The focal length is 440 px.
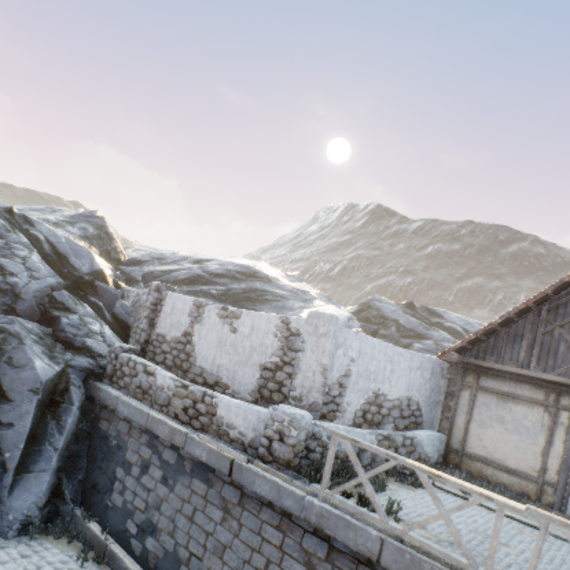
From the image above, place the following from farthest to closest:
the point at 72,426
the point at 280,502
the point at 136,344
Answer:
the point at 136,344
the point at 72,426
the point at 280,502

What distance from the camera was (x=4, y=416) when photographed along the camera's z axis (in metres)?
10.2

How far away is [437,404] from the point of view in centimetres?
1251

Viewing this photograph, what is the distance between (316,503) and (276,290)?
758 inches

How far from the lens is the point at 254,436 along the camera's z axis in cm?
860

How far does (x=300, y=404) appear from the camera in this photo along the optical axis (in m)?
9.27

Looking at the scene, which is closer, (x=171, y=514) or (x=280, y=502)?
(x=280, y=502)

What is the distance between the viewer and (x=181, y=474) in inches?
362

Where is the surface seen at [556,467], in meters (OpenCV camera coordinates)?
(6.21, 4.26, 10.48)

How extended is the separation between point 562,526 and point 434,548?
1.60 metres

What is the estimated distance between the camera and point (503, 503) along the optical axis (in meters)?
5.70

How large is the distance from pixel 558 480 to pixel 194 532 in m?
8.29

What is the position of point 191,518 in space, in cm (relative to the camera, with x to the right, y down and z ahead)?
(-193, 478, 860)

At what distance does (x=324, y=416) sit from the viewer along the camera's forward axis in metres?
9.49

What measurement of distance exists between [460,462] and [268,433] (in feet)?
20.3

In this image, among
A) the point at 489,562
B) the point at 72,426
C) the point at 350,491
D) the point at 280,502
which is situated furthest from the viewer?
the point at 72,426

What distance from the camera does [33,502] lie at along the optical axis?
31.3ft

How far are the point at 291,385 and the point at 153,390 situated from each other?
378 cm

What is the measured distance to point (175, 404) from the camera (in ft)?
33.5

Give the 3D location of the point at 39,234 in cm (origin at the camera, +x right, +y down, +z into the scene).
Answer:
(-844, -168, 1446)

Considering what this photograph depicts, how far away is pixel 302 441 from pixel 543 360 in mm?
6481

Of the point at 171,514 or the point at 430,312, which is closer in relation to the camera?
the point at 171,514

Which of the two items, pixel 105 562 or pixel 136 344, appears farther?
pixel 136 344
